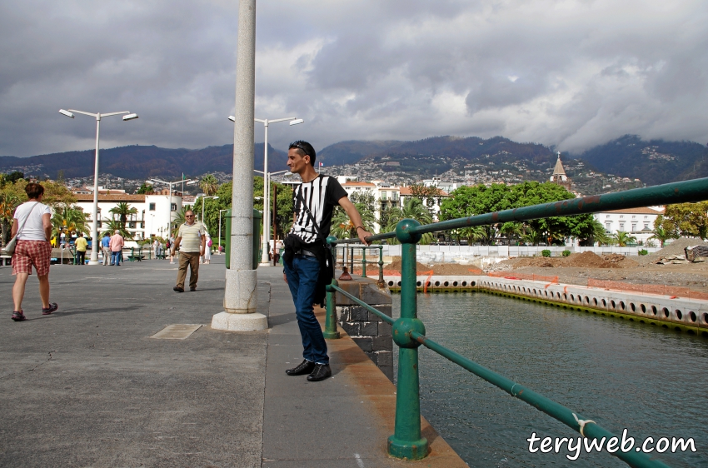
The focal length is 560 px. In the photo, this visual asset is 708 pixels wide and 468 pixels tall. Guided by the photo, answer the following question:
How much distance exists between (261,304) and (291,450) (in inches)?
262

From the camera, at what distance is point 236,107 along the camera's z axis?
6742 mm

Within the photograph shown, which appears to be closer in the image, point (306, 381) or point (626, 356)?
point (306, 381)

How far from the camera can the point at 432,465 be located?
247cm

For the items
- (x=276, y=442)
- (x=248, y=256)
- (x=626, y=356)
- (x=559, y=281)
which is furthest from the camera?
(x=559, y=281)

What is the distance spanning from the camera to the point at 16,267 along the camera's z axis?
6.84 m

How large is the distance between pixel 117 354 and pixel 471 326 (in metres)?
18.3

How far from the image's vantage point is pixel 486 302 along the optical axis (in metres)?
33.5

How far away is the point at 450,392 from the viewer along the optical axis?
407 inches

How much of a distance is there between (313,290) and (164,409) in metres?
1.35

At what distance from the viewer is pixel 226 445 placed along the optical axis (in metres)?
2.73

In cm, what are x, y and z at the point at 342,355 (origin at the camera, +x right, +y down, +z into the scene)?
(-10, 109, 502)

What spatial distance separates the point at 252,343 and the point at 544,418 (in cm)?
570

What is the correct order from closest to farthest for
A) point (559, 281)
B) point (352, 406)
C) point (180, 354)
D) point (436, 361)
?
point (352, 406) < point (180, 354) < point (436, 361) < point (559, 281)

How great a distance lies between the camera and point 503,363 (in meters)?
14.2

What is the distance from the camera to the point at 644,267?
4562 cm

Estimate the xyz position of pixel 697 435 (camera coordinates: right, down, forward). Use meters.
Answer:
(5.61, 3.29, 9.15)

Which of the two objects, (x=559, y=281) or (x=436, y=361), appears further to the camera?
(x=559, y=281)

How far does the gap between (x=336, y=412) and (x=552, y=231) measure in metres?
75.1

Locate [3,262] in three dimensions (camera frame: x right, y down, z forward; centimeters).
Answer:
(-1817, 149, 2905)

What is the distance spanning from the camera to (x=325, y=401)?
3.52 m

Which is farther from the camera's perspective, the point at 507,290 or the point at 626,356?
the point at 507,290

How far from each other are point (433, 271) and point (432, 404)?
36.4m
